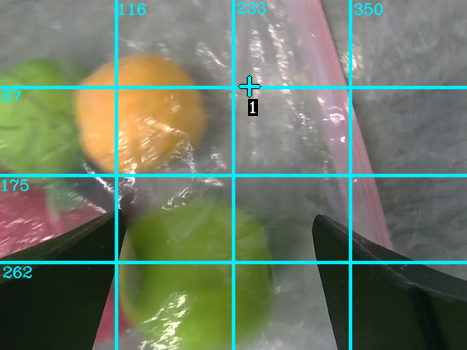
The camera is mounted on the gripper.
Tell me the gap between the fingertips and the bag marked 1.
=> 7.8 cm.
